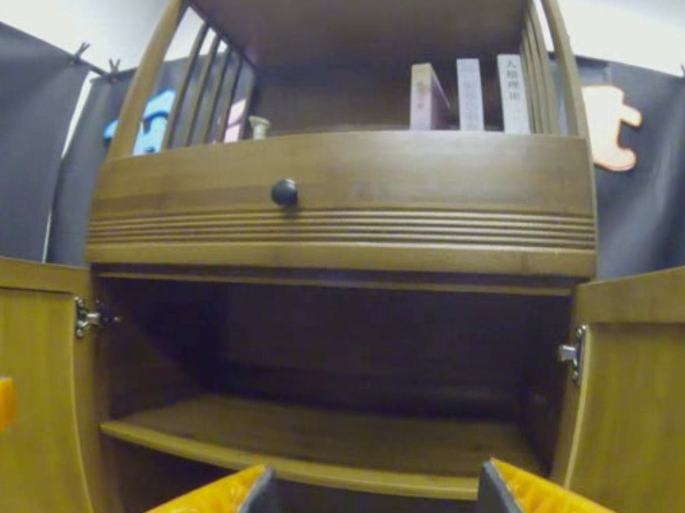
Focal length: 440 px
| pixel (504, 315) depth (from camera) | 24.6 inches. |
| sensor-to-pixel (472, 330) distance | 24.9 inches. |
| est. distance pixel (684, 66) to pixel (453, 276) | 54.1 inches. |
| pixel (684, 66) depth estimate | 37.0 inches. |
